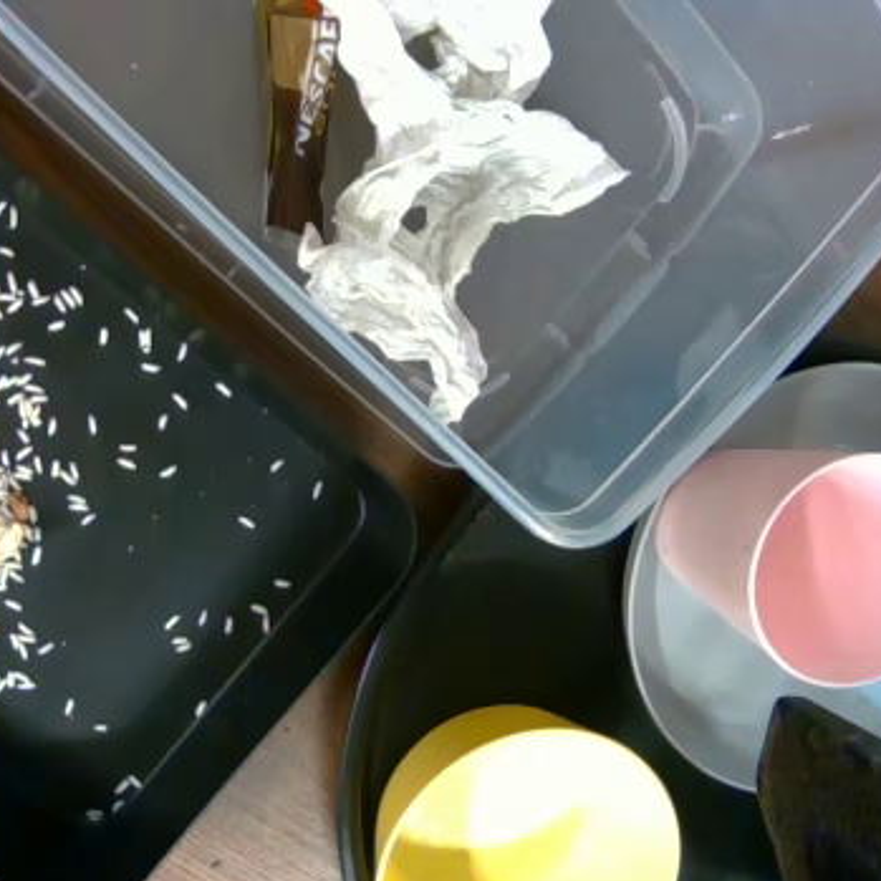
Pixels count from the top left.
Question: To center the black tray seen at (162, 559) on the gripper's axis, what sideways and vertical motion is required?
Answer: Left by 7.7 centimeters; down by 9.5 centimeters

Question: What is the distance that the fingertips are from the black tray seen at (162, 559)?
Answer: ~22.1 centimeters

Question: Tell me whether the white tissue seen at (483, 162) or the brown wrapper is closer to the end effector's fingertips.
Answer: The brown wrapper

